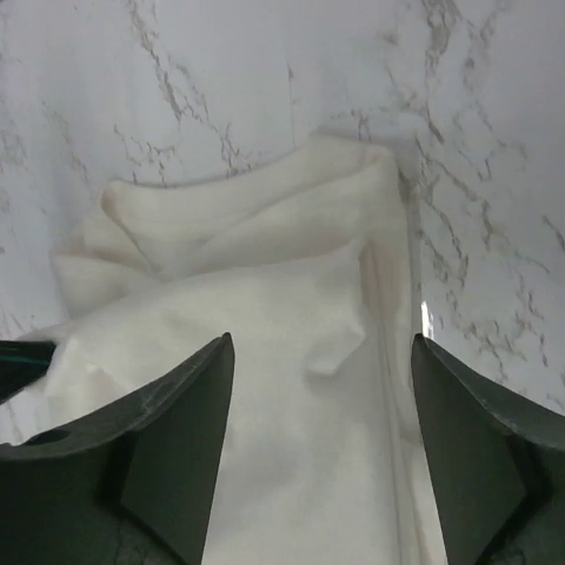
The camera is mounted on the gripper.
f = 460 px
Question: distance gripper fingertips→the cloth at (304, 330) (cm)?
Answer: About 6 centimeters

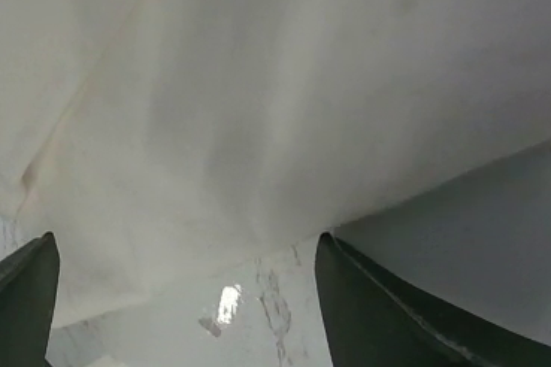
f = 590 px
Question: distance gripper fingertips→the cloth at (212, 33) (cm)?
Answer: About 6 centimeters

